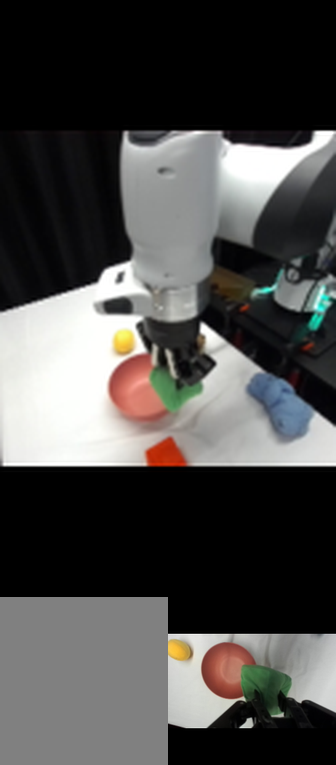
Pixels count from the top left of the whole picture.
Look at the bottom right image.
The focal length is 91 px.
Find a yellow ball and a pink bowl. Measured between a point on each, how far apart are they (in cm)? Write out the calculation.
Yellow ball: at (178, 649), depth ≈ 28.5 cm
Pink bowl: at (224, 670), depth ≈ 33.5 cm
Offset in the image plane ≈ 14.1 cm
Depth offset = 33.5 - 28.5 = 5.0 cm
Total distance = sqrt(offset in the image plane^2 + depth offset^2) = sqrt(14.1^2 + 5.0^2) = 15.0 cm
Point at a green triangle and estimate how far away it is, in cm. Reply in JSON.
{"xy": [266, 688], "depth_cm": 14.6}
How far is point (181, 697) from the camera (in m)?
0.39
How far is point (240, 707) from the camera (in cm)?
10.4
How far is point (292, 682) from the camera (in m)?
0.33
